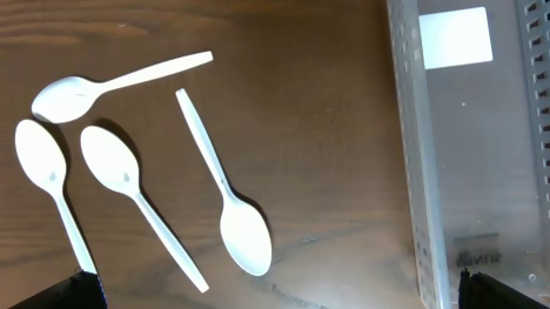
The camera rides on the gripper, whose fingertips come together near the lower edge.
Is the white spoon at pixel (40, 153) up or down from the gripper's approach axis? Down.
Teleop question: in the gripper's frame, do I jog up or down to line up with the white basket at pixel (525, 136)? Down.
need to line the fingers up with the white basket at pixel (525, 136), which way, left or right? Right.
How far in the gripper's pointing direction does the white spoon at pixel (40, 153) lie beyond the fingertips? Roughly 224 millimeters.
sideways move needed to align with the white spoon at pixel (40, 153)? Left by 203 millimeters.
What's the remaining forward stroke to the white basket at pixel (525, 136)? Roughly 214 millimeters.
